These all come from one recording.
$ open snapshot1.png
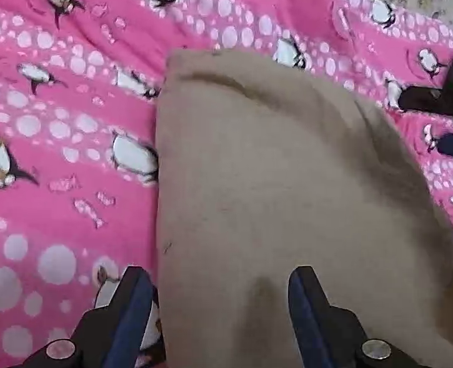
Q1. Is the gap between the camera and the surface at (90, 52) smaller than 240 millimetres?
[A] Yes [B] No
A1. [B]

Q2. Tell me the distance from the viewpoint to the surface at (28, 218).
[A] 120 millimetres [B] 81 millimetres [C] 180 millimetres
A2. [C]

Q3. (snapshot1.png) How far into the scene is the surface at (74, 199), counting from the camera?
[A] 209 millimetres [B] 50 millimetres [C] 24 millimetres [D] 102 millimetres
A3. [A]

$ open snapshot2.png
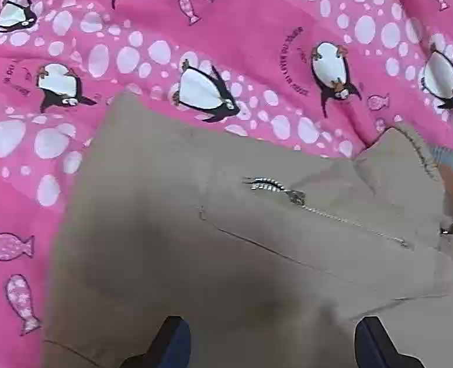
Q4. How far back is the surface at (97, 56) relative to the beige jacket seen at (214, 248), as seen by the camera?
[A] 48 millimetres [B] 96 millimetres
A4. [B]

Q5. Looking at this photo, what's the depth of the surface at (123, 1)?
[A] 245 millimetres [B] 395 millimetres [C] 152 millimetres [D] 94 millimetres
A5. [A]

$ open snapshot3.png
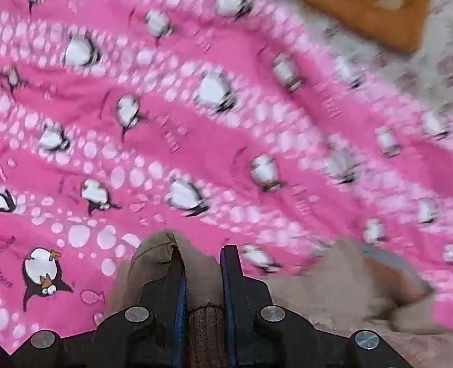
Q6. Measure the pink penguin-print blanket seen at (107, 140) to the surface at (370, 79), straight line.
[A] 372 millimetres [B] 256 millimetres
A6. [A]

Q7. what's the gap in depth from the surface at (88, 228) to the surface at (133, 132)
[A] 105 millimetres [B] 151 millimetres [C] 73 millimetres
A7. [A]

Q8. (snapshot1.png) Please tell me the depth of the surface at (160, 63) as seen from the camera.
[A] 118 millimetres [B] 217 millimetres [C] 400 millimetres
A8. [C]

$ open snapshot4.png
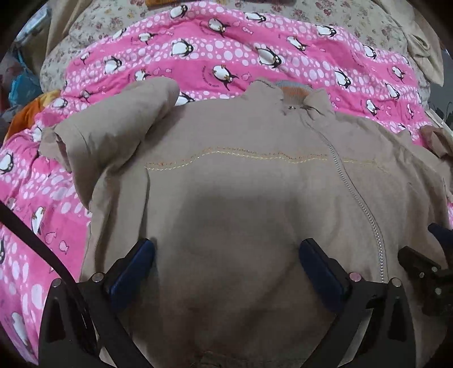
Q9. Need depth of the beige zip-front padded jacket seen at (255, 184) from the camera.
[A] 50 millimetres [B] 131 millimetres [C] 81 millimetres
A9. [B]

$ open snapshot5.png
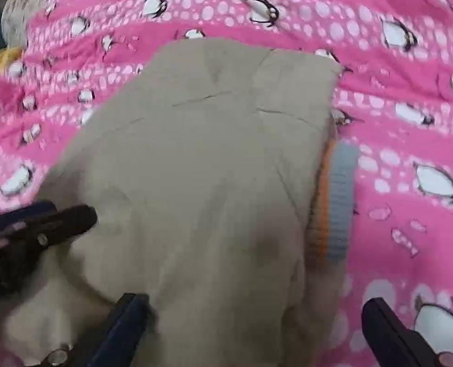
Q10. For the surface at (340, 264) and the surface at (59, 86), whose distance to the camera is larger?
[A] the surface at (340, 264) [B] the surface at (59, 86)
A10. [B]

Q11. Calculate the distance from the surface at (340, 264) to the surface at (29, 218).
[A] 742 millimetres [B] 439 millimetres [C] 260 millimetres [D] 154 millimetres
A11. [D]

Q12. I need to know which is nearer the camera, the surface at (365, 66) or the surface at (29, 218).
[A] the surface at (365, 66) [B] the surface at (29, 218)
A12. [B]

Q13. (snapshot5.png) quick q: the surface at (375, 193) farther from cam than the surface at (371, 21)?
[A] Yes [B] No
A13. [B]

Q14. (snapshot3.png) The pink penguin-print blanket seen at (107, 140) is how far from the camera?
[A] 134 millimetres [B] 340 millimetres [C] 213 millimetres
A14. [B]

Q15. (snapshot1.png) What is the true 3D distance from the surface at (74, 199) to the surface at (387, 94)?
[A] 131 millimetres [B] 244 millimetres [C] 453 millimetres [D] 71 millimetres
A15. [C]

